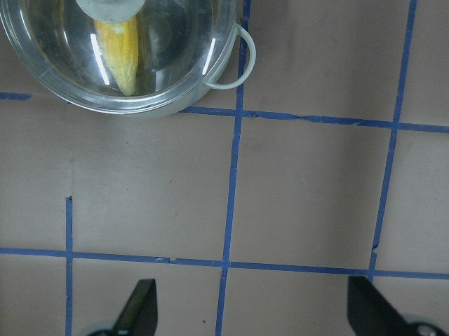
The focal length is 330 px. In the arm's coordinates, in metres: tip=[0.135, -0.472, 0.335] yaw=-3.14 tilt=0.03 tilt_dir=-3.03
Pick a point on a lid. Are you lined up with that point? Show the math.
Lid: at (109, 64)
Going straight down, the gripper lands at: (228, 185)
Gap right in the image ≈ -0.137 m
Gap up in the image ≈ 0.160 m
Image right, in the arm's axes = (cos(yaw), sin(yaw)) = (cos(-3.14), sin(-3.14)) = (-1.000, -0.002)
Image up, in the arm's axes = (-sin(yaw), cos(yaw)) = (0.002, -1.000)
Move = gap right · image right + gap up · image up = -0.137 · (-1.000, -0.002) + 0.160 · (0.002, -1.000) = (0.137, -0.160) m
New position = tip + move = (0.135, -0.472) + (0.137, -0.160) = (0.272, -0.632) m
Distance to move = √(0.137² + (-0.160)²) = 0.211 m
Lined up (within 0.02 m)? 0.211 ≥ 0.02, so no
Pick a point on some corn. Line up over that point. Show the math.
Corn: at (117, 38)
Going straight down, the gripper lands at: (228, 185)
Gap right in the image ≈ -0.124 m
Gap up in the image ≈ 0.187 m
Image right, in the arm's axes = (cos(yaw), sin(yaw)) = (cos(-3.14), sin(-3.14)) = (-1.000, -0.002)
Image up, in the arm's axes = (-sin(yaw), cos(yaw)) = (0.002, -1.000)
Move = gap right · image right + gap up · image up = -0.124 · (-1.000, -0.002) + 0.187 · (0.002, -1.000) = (0.124, -0.187) m
New position = tip + move = (0.135, -0.472) + (0.124, -0.187) = (0.259, -0.659) m
Distance to move = √(0.124² + (-0.187)²) = 0.224 m
Lined up before the move (within 0.02 m)? 0.224 ≥ 0.02, so no
